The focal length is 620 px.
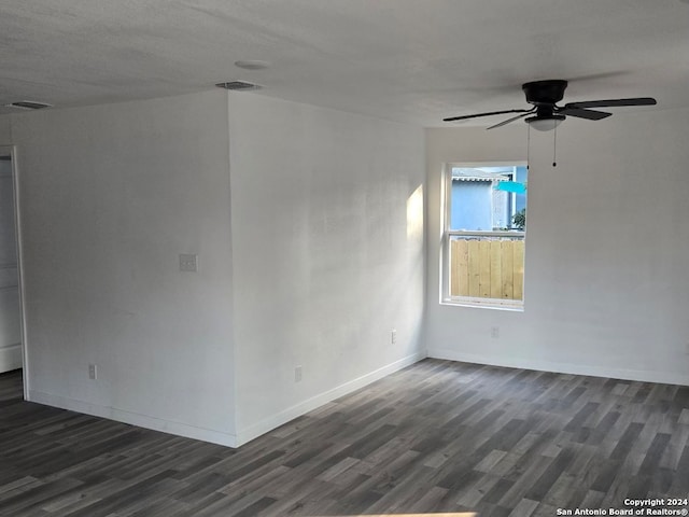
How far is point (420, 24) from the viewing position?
2656 millimetres

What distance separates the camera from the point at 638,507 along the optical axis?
131 inches

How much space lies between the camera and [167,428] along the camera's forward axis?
14.8 feet

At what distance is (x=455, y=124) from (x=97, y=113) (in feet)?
10.8

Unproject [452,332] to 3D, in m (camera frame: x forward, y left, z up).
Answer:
(6.69, -1.16, -0.79)

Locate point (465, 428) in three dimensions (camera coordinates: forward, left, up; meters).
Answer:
(4.61, -0.90, -1.25)

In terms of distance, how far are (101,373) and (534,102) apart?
376cm

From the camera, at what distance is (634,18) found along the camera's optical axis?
104 inches

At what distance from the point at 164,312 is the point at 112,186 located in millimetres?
1036

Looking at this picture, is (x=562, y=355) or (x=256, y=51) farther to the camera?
(x=562, y=355)

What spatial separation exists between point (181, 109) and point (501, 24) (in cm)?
239

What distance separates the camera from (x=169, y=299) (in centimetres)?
446

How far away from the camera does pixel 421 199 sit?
657 centimetres

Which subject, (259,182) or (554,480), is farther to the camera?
(259,182)

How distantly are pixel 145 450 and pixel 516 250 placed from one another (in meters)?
4.08

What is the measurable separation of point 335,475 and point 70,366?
2.54 meters

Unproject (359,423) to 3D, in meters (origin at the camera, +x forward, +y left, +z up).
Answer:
(4.74, -0.11, -1.26)

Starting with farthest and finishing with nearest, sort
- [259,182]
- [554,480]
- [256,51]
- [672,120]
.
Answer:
[672,120] > [259,182] > [554,480] > [256,51]

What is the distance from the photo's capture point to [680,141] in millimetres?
5492

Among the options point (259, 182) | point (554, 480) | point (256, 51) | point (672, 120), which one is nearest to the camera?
point (256, 51)

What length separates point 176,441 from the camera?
4363 mm

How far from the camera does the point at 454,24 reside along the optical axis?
2.67 metres
